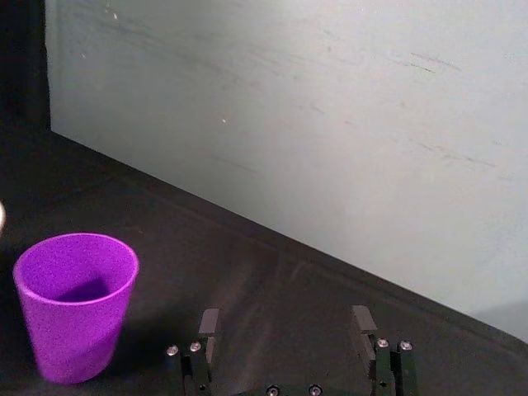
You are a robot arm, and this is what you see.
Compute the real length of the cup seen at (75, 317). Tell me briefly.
Around 4 in, longest side.
